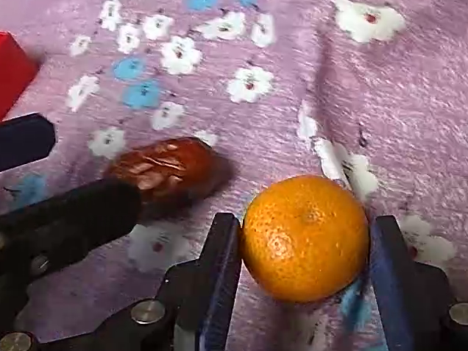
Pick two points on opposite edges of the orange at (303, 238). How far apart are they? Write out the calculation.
Real span: about 3.3 cm
Edge pixels: (284, 180), (323, 297)
Apparent span = sqrt((323 - 284)^2 + (297 - 180)^2) = 123 px
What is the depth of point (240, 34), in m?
0.21
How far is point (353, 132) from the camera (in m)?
0.16
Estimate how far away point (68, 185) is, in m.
0.18
